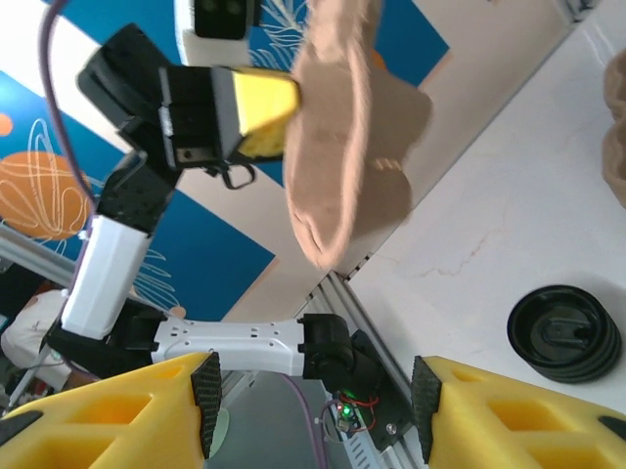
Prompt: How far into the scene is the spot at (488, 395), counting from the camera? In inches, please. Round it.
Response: 3

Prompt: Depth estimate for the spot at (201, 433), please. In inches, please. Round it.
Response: 3

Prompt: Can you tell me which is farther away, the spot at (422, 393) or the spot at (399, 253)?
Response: spot at (399, 253)

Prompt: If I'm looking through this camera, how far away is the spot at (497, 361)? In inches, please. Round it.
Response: 18

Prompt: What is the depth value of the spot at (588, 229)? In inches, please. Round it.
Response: 18

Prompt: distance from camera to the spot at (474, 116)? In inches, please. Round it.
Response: 32

